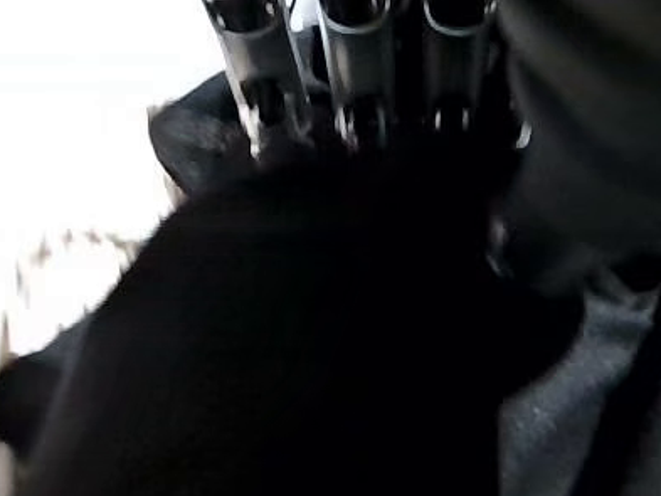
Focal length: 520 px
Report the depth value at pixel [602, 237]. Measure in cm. Approximately 8.9 cm.
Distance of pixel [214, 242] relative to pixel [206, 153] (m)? roughly 0.040 m
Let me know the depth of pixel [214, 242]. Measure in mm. Estimated at 103 mm.
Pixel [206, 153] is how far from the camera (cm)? Estimated at 13.5 cm.
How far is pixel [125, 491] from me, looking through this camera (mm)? 63 mm from the camera.
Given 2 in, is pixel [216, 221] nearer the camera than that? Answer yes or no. no
